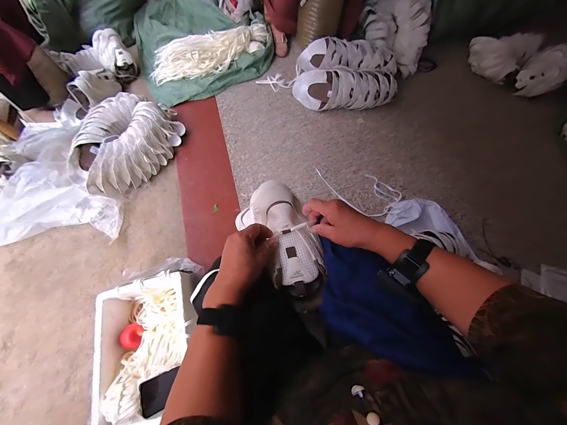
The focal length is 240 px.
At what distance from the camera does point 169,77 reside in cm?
116.5

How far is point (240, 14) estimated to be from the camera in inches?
52.77

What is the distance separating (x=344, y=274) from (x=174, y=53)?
1306 mm

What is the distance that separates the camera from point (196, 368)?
0.922 ft

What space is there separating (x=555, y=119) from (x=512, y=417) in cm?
142.2

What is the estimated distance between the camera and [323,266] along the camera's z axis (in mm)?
419

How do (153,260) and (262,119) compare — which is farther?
(262,119)

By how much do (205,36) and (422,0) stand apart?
1066 mm

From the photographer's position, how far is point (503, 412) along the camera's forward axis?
18.6 centimetres

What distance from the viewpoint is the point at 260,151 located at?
1.041 metres

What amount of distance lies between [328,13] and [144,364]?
1526mm

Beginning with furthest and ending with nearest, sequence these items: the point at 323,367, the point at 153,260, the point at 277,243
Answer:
the point at 153,260 > the point at 277,243 > the point at 323,367

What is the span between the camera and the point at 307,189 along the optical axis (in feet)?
3.214

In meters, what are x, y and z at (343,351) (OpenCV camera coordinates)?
(0.087, 0.201, 0.352)

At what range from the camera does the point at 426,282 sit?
0.327 metres

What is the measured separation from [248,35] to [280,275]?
1.296m

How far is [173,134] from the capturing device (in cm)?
99.9

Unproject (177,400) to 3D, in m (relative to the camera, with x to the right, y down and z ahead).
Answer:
(-0.114, 0.202, 0.262)

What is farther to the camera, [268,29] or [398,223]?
[268,29]

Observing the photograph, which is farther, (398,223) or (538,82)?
(538,82)

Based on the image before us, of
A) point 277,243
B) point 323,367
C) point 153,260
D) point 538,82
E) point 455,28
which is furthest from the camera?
point 455,28

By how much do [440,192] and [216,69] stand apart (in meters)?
1.163

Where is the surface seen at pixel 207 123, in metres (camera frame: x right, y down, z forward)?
(-0.336, -0.392, 1.074)
